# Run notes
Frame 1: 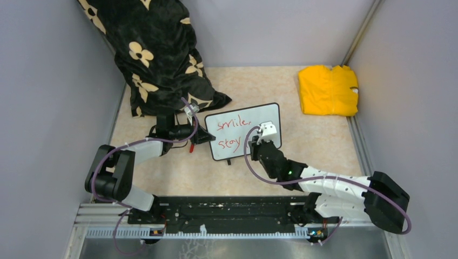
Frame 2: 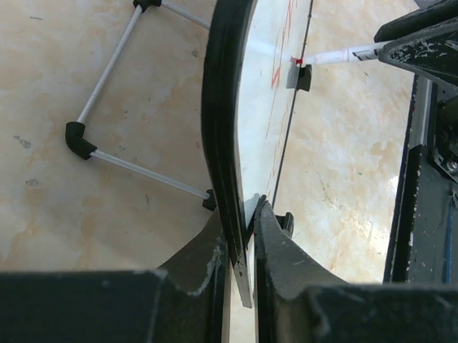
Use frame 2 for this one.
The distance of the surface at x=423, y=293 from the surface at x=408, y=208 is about 402mm.
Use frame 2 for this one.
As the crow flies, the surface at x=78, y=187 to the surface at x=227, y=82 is 179mm.
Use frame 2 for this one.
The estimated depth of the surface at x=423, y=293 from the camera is 33mm.
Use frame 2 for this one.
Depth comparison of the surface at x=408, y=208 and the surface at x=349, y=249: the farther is the surface at x=408, y=208.
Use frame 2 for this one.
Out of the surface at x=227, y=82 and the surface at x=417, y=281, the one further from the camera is the surface at x=417, y=281.
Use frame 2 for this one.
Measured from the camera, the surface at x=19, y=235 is 197mm away.
